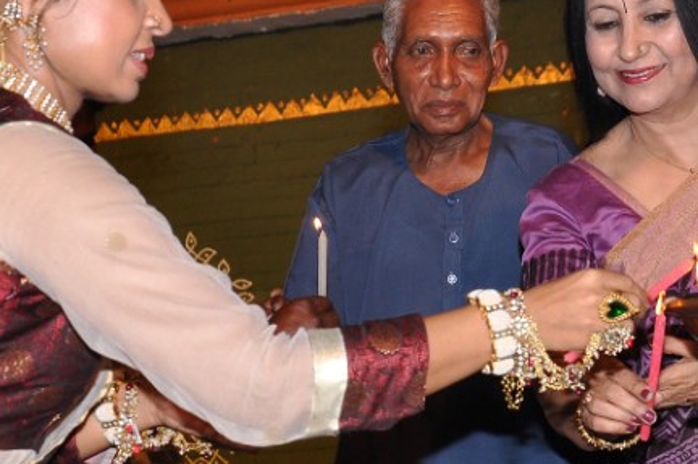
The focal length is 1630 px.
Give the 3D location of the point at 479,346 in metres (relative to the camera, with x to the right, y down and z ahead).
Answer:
(0.18, 0.16, 2.21)

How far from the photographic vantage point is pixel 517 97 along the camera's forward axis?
27.2 feet

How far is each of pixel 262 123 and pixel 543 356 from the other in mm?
6796

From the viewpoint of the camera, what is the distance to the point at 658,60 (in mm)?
2827

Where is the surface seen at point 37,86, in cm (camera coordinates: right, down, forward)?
(-43, -20, 237)

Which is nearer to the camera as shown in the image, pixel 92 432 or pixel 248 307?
pixel 248 307

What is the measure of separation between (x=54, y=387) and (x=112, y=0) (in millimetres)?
554

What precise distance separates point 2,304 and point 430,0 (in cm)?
179

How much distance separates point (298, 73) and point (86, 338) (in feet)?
22.1

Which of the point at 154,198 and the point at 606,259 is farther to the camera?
the point at 154,198

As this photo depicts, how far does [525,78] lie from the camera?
8.26 meters

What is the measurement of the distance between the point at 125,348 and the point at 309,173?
6.65 metres

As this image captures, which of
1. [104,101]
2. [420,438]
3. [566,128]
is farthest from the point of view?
[566,128]

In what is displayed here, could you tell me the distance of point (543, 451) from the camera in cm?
345

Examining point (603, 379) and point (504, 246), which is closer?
point (603, 379)

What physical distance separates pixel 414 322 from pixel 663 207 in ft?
2.55

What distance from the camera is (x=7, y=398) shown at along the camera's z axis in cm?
220

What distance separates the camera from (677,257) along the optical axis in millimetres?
2730

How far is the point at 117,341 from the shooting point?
2116 mm

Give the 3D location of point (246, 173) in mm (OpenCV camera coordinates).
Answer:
(-548, -310, 8942)

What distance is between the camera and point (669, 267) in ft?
8.93

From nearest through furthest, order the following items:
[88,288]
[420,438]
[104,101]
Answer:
[88,288], [104,101], [420,438]

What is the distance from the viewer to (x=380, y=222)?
3663 millimetres
